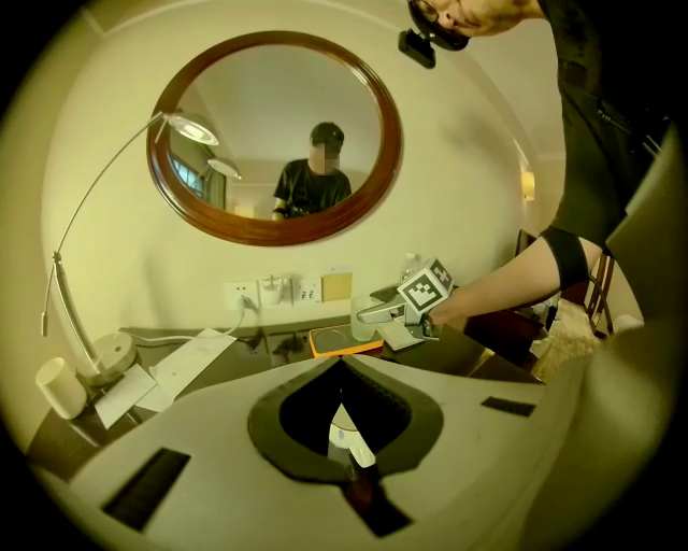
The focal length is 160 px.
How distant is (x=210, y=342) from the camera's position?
345 mm

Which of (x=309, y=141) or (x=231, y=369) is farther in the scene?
(x=309, y=141)

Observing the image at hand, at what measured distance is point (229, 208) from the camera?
1.182 feet

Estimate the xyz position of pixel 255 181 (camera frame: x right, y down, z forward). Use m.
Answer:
(-0.219, -0.242, 0.371)

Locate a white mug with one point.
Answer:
(347,435)

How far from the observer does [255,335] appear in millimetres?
419

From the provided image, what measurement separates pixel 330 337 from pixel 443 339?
13.15 inches

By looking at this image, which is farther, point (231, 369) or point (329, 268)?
point (329, 268)

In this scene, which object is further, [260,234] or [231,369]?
[260,234]

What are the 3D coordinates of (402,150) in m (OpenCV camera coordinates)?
(0.236, -0.448, 0.489)

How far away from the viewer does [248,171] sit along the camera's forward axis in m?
0.36

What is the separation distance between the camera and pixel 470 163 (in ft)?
2.10

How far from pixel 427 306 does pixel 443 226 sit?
0.60 metres

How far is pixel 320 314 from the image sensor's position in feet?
1.75

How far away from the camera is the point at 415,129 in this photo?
488mm

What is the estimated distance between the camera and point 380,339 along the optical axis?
397mm

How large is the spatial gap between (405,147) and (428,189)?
190 millimetres

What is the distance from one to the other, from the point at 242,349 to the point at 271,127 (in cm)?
60.2
